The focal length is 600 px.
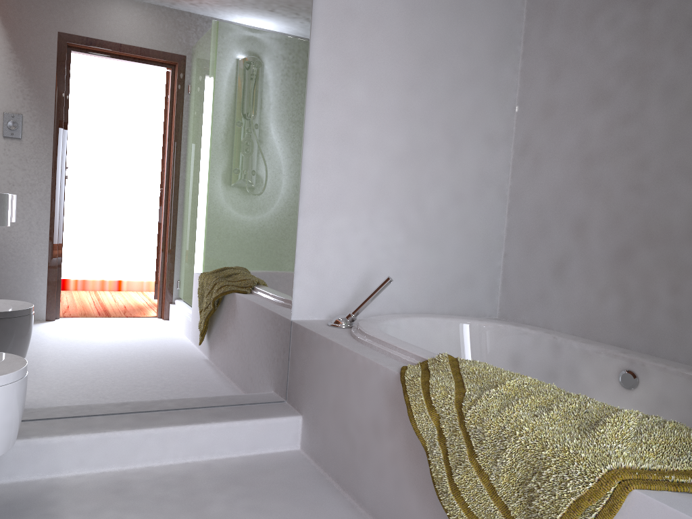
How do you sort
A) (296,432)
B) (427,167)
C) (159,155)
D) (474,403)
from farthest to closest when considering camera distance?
(427,167)
(296,432)
(159,155)
(474,403)

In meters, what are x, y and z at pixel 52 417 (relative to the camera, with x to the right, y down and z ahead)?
(-0.97, 0.52, 1.99)

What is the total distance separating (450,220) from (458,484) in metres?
1.53

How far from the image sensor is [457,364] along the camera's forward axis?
5.13 ft

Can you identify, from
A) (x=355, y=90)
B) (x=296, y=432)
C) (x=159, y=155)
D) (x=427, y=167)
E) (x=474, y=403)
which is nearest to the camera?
(x=474, y=403)

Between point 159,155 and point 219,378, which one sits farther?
point 219,378

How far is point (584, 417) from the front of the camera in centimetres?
119

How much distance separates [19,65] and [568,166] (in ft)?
6.70

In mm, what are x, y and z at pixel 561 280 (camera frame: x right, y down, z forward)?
(895, 86, 2493)

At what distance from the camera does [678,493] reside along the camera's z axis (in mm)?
979

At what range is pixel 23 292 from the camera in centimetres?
192

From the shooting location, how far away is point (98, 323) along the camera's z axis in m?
2.02

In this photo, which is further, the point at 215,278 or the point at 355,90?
the point at 355,90

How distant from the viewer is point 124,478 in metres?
1.88

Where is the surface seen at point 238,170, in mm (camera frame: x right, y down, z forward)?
(-394, -325, 2191)

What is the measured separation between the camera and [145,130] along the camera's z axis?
204 centimetres

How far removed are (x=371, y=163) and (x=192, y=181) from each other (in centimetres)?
74

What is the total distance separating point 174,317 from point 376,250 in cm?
86

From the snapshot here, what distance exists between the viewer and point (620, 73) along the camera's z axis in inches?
89.4

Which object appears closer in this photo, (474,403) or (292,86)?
(474,403)

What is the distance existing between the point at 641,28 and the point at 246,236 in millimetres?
1639

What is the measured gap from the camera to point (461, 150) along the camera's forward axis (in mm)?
2654

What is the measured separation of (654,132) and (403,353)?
123 cm
